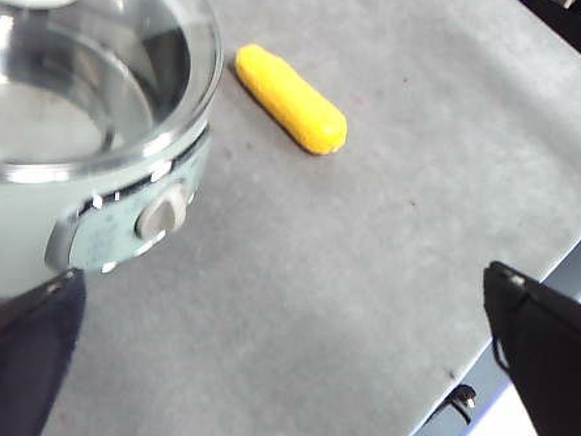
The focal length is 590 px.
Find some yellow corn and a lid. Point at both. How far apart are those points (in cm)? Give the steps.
Yellow corn: at (316, 123), depth ≈ 53.2 cm
Lid: at (38, 46), depth ≈ 43.3 cm
Gap across the image ≈ 21.2 cm
Depth gap = 53.2 - 43.3 = 9.9 cm
Total distance = √(gap across the image² + depth gap²) = √(21.2² + 9.9²) = 23.4 cm
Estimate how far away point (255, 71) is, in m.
0.562
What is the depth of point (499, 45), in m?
0.821
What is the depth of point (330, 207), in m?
0.520
